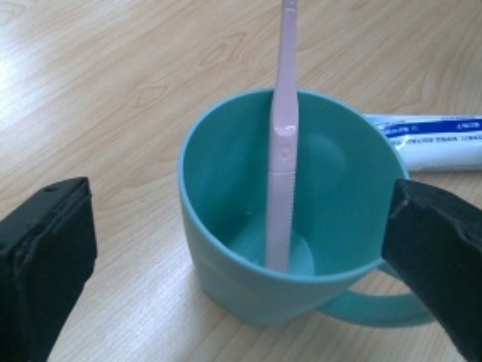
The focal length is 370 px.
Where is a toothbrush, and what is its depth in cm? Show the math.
Location: (284, 113)
Edges: (271, 135), (298, 136)
Apparent size = √((298 - 271)² + (136 - 135)²) = 27 px
Real size ≈ 1.2 cm
Distance = focal length · real size / apparent size = 370 · 1.2 / 27 = 16.4 cm
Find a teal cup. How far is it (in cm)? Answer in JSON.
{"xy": [350, 167], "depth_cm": 16.9}
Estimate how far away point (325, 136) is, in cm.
17.0
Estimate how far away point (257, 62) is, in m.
0.32
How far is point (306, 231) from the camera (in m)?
0.22
